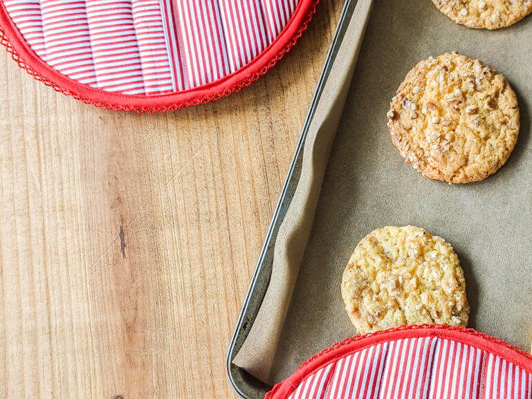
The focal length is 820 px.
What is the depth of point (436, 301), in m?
0.45
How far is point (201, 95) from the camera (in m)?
0.47
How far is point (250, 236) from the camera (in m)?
0.47
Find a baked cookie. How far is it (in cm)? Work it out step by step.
Position in the image: (454, 118)
Edge pixels: (403, 79), (506, 159)
Size in pixels = sqrt((506 - 403)^2 + (159 - 79)^2) = 130 px
Actual size ≈ 7.4 cm
Distance = focal length * actual size / size in pixels = 820 * 7.4 / 130 = 46.7 cm
